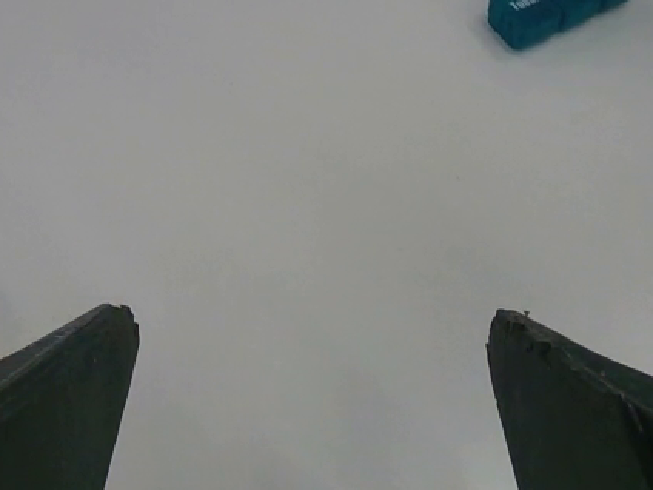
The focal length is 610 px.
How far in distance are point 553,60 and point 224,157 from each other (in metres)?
0.203

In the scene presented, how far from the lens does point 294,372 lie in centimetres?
28.3

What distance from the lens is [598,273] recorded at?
0.288m

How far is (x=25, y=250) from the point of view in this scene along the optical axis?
0.337 m

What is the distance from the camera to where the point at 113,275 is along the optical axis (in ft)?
1.056

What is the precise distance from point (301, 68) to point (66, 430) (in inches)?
12.18

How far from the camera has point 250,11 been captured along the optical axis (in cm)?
41.3

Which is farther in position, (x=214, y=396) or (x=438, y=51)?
(x=438, y=51)

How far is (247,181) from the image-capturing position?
34.2 centimetres

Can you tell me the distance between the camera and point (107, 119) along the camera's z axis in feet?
1.247

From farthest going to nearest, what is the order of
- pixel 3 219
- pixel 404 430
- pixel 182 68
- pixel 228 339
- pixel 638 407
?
pixel 182 68 > pixel 3 219 > pixel 228 339 > pixel 404 430 > pixel 638 407

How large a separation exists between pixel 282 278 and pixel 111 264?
95mm

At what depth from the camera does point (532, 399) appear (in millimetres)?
121

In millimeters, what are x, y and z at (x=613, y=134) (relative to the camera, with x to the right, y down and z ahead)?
(155, -60, 327)

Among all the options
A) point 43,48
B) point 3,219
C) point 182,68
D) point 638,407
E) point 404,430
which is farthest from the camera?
point 43,48

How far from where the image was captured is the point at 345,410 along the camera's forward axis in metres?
0.271

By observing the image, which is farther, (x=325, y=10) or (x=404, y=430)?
(x=325, y=10)

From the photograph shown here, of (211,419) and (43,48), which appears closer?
(211,419)

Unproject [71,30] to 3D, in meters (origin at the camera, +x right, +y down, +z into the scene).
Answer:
(-0.181, -0.153, 0.428)

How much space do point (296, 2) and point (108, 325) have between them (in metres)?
0.337

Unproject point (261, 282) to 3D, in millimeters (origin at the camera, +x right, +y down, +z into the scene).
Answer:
(-33, 19, 309)

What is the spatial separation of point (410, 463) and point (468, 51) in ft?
0.804

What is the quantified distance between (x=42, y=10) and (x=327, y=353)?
1.137ft
